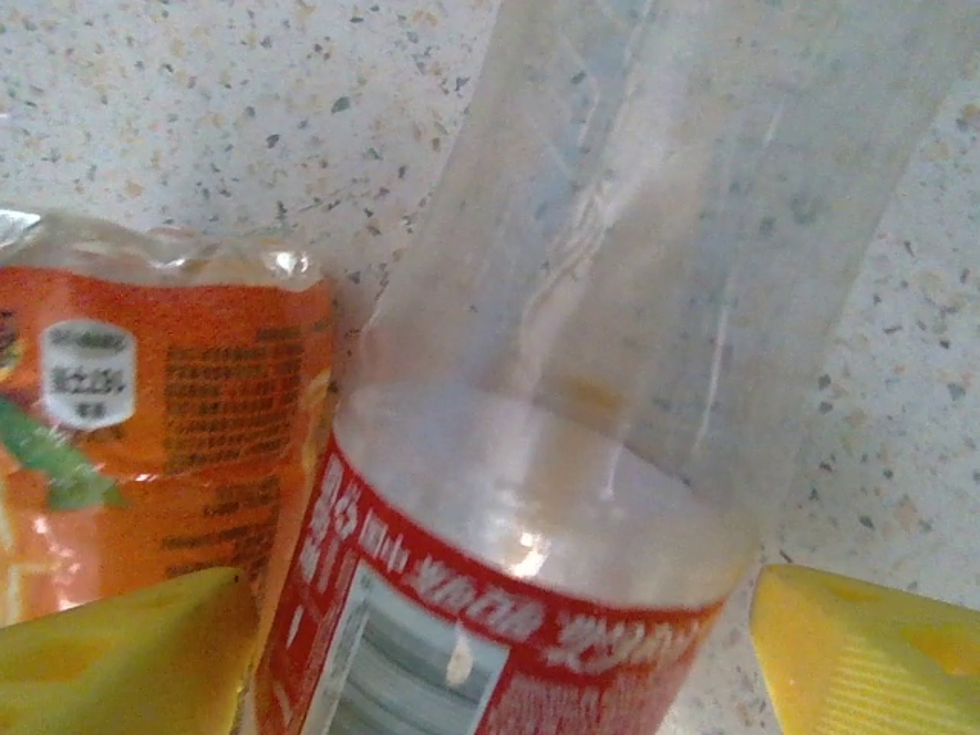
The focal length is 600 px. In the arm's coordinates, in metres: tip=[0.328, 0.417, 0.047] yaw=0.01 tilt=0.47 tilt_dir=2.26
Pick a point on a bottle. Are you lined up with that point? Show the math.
Bottle: pixel (556, 467)
Going straight down, the gripper lands at: (501, 596)
Error right in the image ≈ 0.012 m
Error up in the image ≈ 0.026 m
Image right, in the arm's axes = (cos(yaw), sin(yaw)) = (cos(0.01), sin(0.01)) = (1.000, 0.010)
Image up, in the arm's axes = (-sin(yaw), cos(yaw)) = (-0.010, 1.000)
Move = error right × image right + error up × image up = 0.012 × (1.000, 0.010) + 0.026 × (-0.010, 1.000) = (0.012, 0.026) m
New position = tip + move = (0.328, 0.417) + (0.012, 0.026) = (0.340, 0.443) m
Distance to move = √(0.012² + 0.026²) = 0.029 m
Lined up (within 0.02 m)? 0.029 ≥ 0.02, so no
